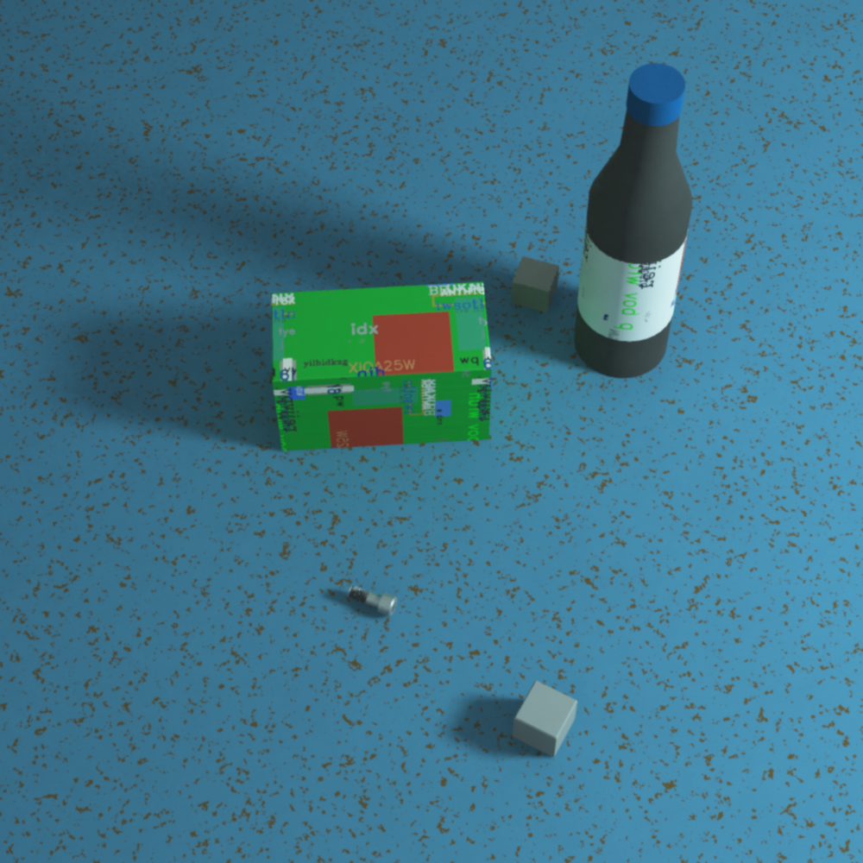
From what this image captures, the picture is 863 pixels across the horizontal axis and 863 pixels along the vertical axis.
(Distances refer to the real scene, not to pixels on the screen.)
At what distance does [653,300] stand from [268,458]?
254 millimetres

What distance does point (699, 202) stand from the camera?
1180 millimetres

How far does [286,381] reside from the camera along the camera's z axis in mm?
1008

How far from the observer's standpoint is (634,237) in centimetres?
98.5

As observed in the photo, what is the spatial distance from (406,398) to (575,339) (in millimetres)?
139

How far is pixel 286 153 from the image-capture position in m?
1.21

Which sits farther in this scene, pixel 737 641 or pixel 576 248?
pixel 576 248

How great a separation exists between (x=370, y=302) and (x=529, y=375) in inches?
4.91

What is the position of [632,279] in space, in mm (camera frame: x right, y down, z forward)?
(118, -89, 1016)

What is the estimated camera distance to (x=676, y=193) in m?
0.98

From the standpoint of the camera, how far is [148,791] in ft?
3.12

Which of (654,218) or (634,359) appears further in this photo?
(634,359)

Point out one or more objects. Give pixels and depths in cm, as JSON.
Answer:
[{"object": "bottle", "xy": [635, 234], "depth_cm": 98.3}, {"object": "block", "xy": [544, 718], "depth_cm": 94.4}]

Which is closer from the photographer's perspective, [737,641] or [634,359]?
[737,641]

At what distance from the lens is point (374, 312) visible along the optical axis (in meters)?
1.03

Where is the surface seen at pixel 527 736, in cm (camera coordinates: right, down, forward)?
(5.3, 16.8, 95.5)

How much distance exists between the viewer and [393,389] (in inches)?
40.26

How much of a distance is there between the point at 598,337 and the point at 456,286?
9.7cm
